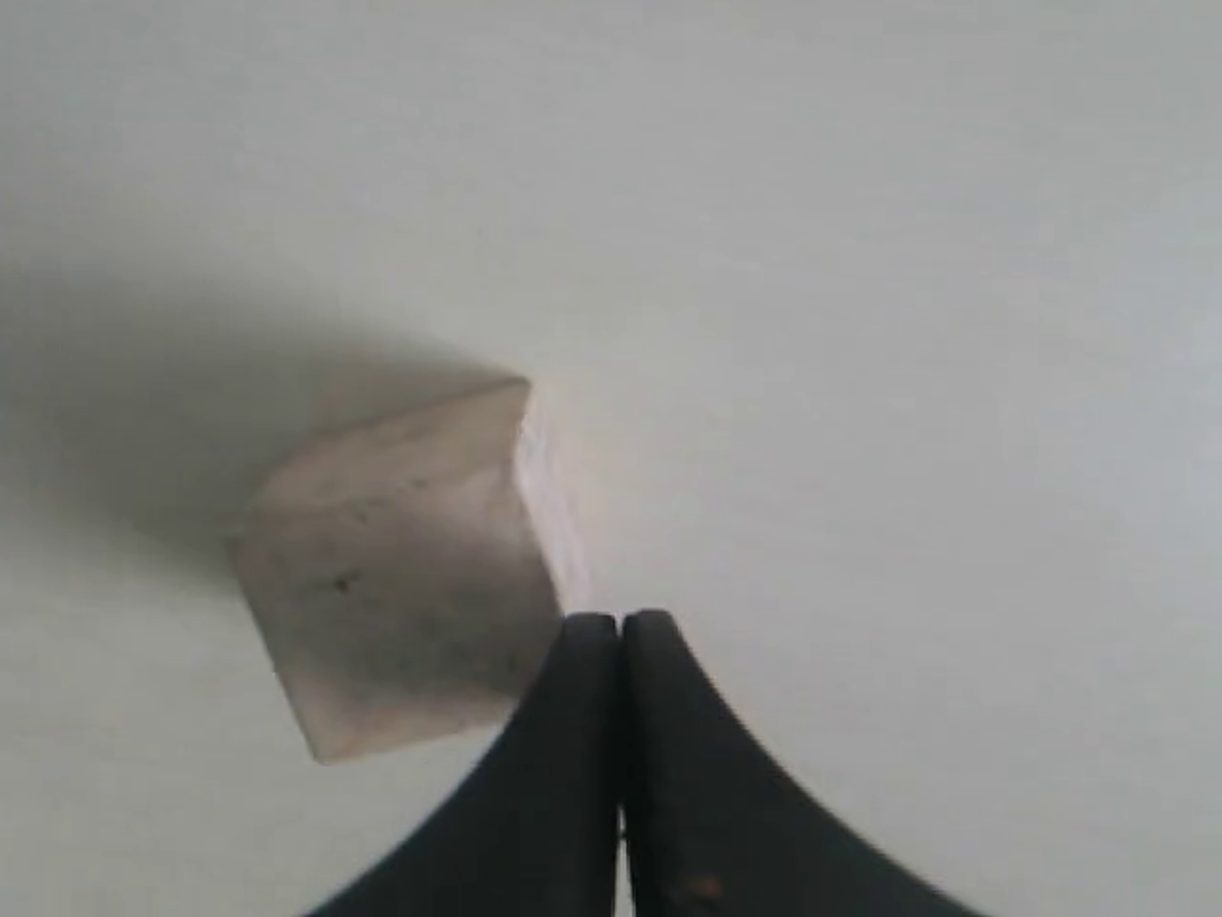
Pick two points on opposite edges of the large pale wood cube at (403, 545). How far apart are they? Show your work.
True size ≈ 5.0 cm
Endpoints: (367, 428), (461, 729)
Apparent size = √((461 − 367)² + (729 − 428)²) = 315 px
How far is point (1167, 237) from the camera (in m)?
0.152
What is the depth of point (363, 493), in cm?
12.4
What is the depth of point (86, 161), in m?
0.146
